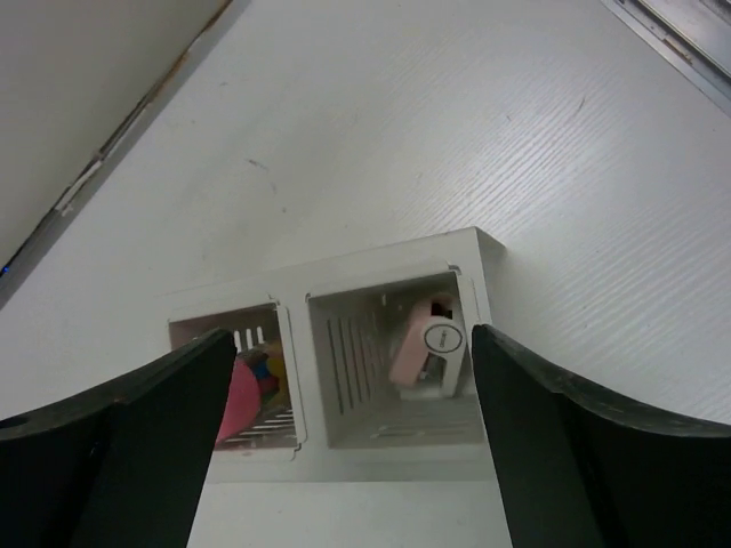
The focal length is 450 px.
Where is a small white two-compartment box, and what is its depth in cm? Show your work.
Pixel: (344, 427)
Opposite edges: (328, 259), (331, 479)
Size in the image = sqrt((331 - 328)^2 + (479 - 259)^2) = 220 px
True size: about 10.7 cm
Depth = focal length * true size / size in the image = 450 * 10.7 / 220 = 21.9 cm
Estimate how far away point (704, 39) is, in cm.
27.5
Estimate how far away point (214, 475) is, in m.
0.244
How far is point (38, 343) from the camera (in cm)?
50.3
